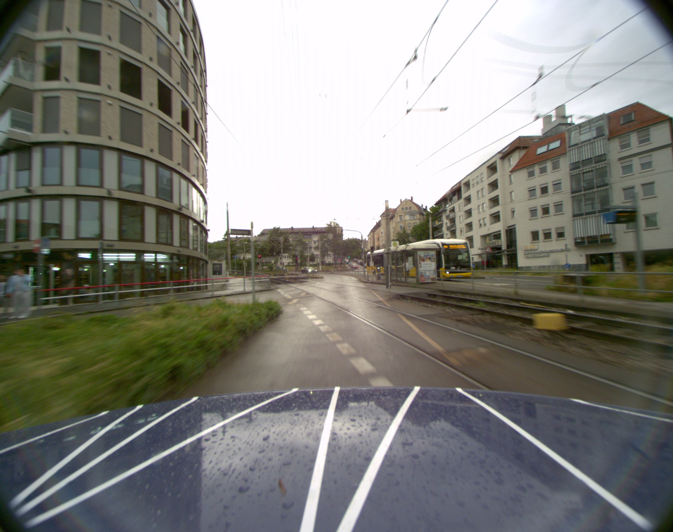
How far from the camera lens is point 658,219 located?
931 inches

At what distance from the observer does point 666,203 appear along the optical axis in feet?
76.1

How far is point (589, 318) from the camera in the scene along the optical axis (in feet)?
21.4

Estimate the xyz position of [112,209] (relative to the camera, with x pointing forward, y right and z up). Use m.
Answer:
(13.13, -12.55, 3.30)

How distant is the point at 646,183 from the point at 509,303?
3117 centimetres

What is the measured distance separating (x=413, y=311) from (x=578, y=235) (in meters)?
32.3

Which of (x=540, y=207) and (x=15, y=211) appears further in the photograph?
(x=540, y=207)

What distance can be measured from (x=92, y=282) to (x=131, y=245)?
5617 mm

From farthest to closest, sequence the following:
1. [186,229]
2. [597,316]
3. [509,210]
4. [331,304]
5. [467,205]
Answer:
[467,205] > [509,210] > [186,229] > [331,304] > [597,316]

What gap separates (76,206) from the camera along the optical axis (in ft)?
41.4

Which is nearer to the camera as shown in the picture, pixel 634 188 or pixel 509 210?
pixel 634 188

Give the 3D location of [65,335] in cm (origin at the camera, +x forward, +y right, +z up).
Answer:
(488, -563, -138)

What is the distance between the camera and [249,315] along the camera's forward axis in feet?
20.8

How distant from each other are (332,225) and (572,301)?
67755mm

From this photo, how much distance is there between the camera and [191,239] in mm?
17802

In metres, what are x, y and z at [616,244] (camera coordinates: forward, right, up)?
(25.88, 30.50, 2.64)

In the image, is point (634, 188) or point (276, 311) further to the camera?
point (634, 188)

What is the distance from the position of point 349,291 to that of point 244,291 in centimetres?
681

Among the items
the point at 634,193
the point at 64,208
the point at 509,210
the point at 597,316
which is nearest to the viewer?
the point at 597,316

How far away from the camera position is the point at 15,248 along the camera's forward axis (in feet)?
40.2

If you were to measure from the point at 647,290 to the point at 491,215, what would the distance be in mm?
39212

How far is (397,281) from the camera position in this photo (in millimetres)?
18002

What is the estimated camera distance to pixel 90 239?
12.6 metres
